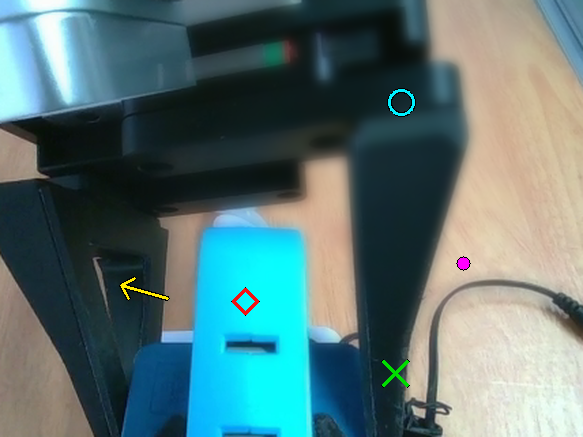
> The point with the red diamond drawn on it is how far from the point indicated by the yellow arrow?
8.1 cm
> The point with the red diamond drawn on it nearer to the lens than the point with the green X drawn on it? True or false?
true
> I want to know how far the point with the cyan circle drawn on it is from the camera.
9.7 cm
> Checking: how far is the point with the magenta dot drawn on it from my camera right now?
24.8 cm
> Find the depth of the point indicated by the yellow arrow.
14.7 cm
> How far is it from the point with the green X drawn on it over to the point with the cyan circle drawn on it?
5.4 cm
